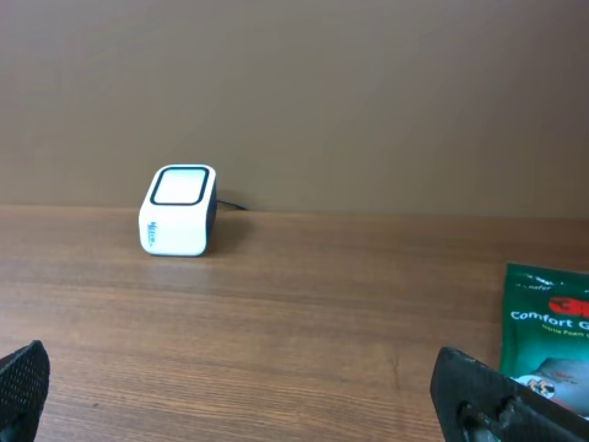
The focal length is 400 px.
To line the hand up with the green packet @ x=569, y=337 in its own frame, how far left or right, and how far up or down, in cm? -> right by 27.8 cm, down by 15.8 cm
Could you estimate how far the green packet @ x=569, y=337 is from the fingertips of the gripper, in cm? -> 37.4 cm
